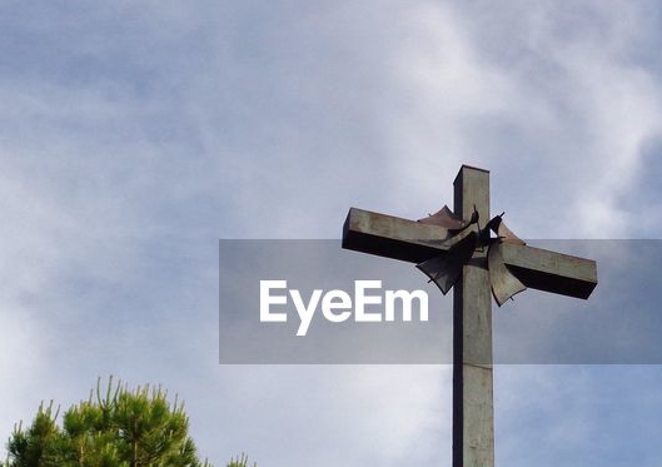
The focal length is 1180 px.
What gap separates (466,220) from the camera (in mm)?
24284

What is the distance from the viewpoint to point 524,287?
968 inches

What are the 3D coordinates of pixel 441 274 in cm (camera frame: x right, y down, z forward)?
(226, 85, 2393)

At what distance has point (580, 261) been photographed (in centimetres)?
2507

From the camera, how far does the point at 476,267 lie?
23943mm

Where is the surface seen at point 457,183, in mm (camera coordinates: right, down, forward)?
(2725, -1066, 25207)

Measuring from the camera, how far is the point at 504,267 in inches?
957

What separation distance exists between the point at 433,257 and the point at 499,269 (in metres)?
1.46

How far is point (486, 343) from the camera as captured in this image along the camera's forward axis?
23259 millimetres

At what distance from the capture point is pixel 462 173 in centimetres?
2511

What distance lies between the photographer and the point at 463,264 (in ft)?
78.6

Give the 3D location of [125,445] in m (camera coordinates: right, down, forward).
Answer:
(-3.33, 3.48, 19.53)

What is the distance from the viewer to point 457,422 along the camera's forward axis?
2264 cm
